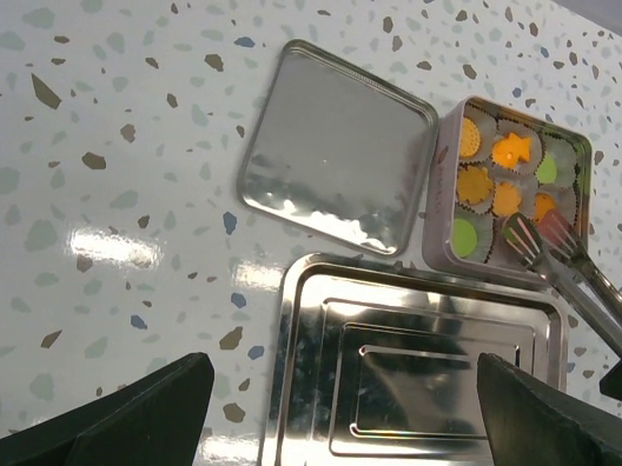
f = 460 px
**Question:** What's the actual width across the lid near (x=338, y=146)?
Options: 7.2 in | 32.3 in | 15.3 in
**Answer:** 7.2 in

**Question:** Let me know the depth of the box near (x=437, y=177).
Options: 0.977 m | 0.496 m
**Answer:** 0.496 m

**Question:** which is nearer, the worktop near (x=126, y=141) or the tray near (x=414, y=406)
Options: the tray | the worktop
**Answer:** the worktop

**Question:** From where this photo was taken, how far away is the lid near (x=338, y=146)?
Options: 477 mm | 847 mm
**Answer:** 477 mm

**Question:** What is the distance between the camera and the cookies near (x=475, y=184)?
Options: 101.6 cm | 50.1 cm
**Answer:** 50.1 cm

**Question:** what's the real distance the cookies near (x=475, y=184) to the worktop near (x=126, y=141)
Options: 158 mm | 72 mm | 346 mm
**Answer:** 346 mm

